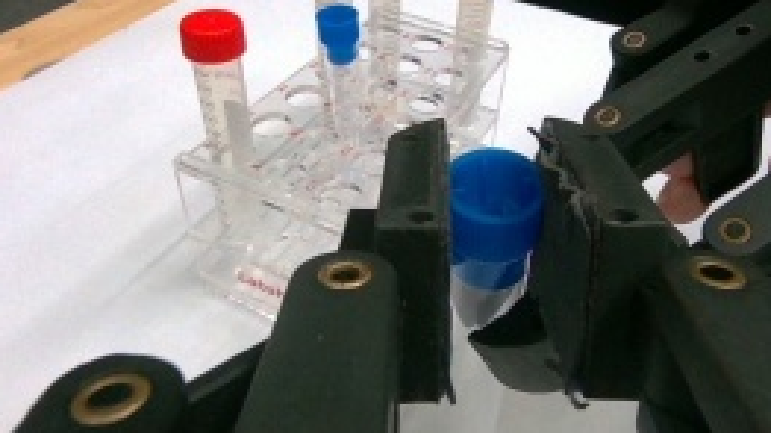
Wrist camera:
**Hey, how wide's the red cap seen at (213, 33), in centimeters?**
1.9

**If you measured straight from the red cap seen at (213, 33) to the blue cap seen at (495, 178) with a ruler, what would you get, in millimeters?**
140

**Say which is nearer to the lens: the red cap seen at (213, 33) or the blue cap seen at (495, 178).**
blue cap

